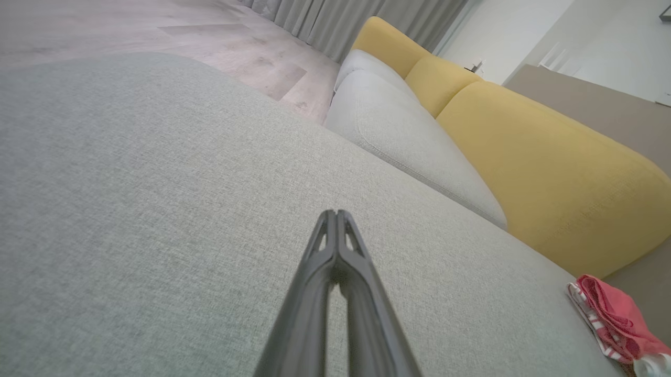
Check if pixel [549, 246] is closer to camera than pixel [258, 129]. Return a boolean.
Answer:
false
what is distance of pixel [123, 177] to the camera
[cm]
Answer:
about 16.5 centimeters
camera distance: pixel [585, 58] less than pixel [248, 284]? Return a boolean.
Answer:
false
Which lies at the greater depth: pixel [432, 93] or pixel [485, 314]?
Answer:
pixel [432, 93]
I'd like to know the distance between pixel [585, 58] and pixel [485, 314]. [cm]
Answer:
about 207.3 centimeters
